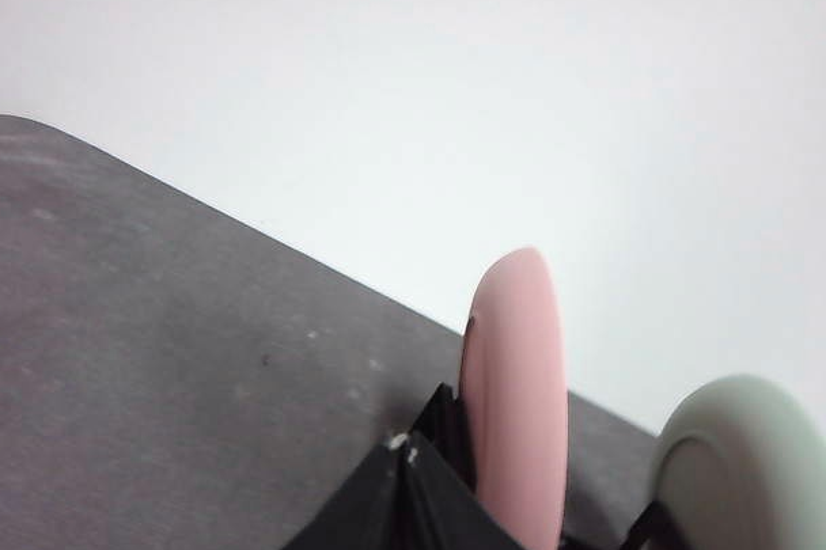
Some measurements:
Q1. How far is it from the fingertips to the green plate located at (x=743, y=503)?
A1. The green plate located at (x=743, y=503) is 0.274 metres away.

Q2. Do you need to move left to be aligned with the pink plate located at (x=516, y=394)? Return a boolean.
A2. False

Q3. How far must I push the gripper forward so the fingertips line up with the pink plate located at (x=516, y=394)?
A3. I'd say 0.133 metres.

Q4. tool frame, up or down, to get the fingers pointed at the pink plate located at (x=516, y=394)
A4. In the end effector's frame, the vertical direction toward the pink plate located at (x=516, y=394) is down.

